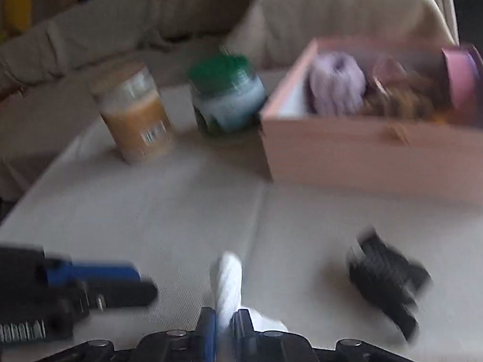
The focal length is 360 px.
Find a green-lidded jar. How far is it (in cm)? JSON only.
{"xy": [226, 89], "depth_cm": 33.6}
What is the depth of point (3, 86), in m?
1.515
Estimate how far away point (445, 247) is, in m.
0.225
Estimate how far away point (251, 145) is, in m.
0.376
